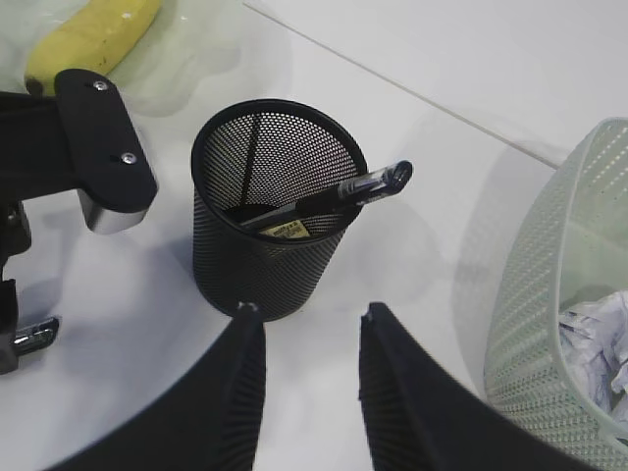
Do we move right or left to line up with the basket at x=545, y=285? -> right
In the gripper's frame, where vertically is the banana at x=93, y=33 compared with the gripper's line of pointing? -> up by 2.0 inches
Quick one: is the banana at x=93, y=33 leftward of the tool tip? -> yes
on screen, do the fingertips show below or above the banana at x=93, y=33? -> below
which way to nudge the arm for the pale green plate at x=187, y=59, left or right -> left
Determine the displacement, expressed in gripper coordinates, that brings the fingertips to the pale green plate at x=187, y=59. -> left by 3.6 inches, then up by 1.1 inches, then forward by 12.0 inches
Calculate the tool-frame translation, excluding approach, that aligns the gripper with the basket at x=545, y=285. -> right by 4.7 inches, then down by 2.3 inches
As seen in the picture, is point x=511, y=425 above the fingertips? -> no
